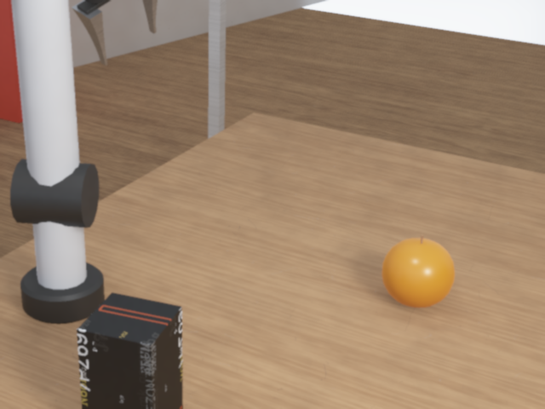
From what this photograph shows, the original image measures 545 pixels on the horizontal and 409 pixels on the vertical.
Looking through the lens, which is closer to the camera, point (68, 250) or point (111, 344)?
point (111, 344)

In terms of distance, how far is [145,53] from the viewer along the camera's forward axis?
15.089ft

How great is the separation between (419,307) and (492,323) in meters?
0.084

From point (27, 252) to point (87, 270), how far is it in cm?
14.5

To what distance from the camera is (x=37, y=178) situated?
0.954 metres

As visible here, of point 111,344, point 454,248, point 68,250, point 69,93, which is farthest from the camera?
point 454,248

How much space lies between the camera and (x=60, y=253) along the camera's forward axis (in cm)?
99.0

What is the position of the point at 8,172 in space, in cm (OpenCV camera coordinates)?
(-92.0, -11.1, 319.2)

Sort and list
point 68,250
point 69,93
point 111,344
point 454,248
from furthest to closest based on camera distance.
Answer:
point 454,248 → point 68,250 → point 69,93 → point 111,344

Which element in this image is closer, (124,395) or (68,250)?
(124,395)

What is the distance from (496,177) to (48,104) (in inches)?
30.28

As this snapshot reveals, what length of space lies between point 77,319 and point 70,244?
3.31 inches

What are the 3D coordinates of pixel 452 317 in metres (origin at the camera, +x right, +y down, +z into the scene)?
(0.206, 0.129, 1.049)

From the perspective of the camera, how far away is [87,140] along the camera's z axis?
3.495 metres

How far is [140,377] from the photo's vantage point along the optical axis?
78.7cm

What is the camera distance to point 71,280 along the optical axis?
1.009 meters

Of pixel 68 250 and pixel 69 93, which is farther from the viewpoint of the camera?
pixel 68 250

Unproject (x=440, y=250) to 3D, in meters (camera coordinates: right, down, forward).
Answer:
(0.191, 0.052, 1.043)

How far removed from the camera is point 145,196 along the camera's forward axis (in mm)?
1319

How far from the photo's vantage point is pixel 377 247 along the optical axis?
1.200 m

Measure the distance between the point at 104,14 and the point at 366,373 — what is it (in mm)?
3727

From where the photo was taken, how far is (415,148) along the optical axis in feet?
5.010

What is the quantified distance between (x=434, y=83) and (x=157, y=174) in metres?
3.094
